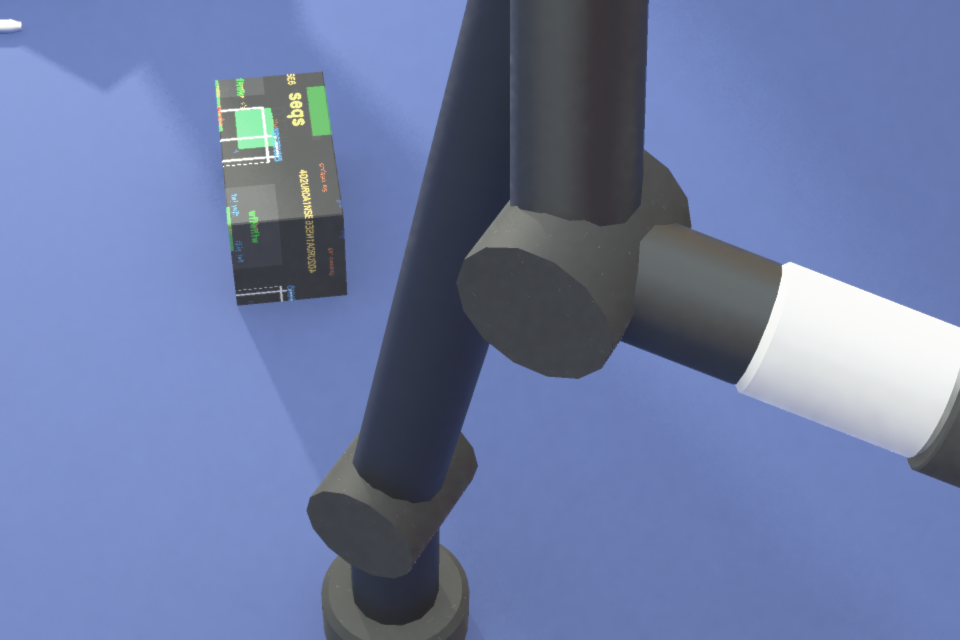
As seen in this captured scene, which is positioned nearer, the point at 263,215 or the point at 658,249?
the point at 658,249

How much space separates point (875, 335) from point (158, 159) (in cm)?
73.0

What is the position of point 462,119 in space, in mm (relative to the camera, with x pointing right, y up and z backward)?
(-7, 75, -698)

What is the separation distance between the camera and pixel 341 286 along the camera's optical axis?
3.907 ft

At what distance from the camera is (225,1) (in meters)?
1.39

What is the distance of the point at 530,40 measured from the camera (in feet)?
2.04

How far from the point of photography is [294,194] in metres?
1.15

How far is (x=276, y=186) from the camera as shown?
3.795 ft

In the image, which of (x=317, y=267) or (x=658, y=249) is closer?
(x=658, y=249)

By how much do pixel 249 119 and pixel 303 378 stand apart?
0.572ft

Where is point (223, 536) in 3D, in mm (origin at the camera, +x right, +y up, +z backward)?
(-147, -124, -1074)

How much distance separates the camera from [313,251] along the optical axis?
1.16 metres

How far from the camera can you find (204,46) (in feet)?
4.45

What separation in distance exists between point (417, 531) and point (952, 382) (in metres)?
0.34

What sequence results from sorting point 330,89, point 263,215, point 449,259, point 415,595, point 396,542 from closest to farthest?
1. point 449,259
2. point 396,542
3. point 415,595
4. point 263,215
5. point 330,89

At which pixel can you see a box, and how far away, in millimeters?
[281,188], 1156 millimeters

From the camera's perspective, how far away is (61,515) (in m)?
1.08

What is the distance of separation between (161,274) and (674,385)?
337 millimetres
